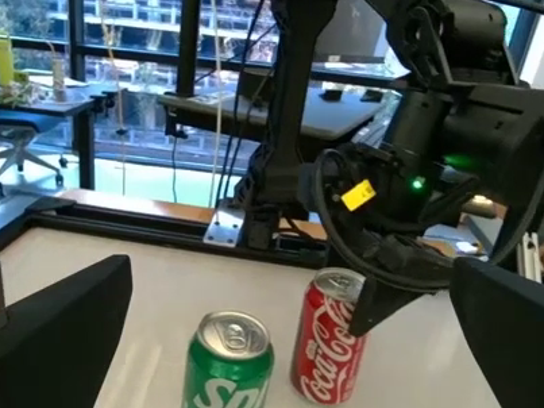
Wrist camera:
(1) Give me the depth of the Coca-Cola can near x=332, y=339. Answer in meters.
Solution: roughly 0.386 meters
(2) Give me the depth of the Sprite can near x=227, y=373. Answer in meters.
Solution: roughly 0.296 meters
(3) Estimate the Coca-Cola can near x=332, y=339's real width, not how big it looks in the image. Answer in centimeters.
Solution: roughly 6.1 centimeters
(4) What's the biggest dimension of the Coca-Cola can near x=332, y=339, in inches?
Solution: roughly 5.0 inches
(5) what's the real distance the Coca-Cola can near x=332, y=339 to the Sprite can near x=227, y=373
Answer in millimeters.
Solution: roughly 128 millimeters
